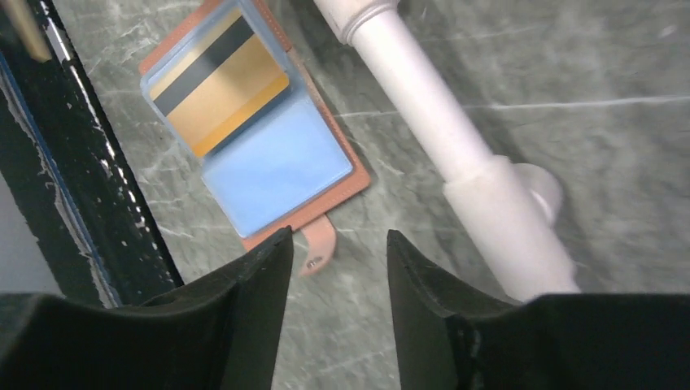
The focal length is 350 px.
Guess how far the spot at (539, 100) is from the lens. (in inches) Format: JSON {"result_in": 7.8}
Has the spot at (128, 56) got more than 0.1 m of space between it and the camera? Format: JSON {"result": true}
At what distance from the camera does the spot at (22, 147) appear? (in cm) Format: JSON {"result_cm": 29.3}
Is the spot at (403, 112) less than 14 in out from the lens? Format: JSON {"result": true}
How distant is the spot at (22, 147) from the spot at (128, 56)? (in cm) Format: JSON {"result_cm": 13.1}
